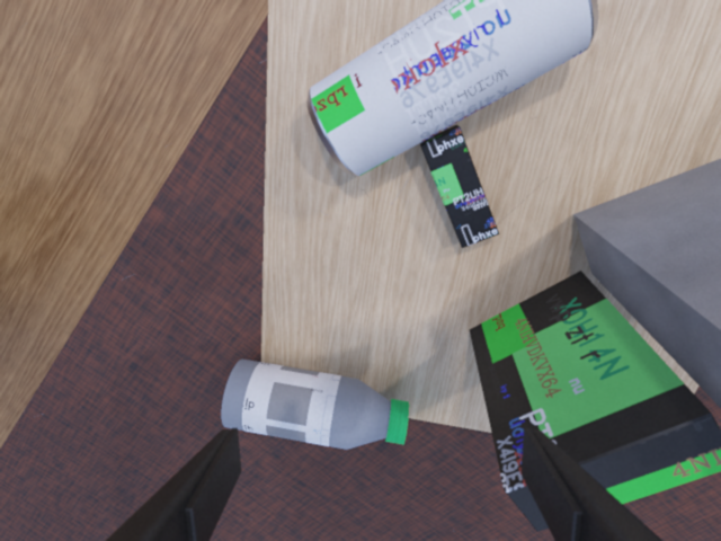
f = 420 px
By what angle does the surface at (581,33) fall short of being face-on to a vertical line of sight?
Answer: About 41°
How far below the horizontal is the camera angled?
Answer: About 66°
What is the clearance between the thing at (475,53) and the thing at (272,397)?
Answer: About 14.9 centimetres
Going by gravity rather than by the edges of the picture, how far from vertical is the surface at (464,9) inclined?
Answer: About 51°
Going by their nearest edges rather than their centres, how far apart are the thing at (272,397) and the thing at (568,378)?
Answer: About 6.3 centimetres
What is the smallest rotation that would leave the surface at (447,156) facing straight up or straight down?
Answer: About 0°
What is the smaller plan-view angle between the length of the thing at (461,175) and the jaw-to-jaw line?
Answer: About 66°
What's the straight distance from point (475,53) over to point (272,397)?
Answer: About 24.0 centimetres
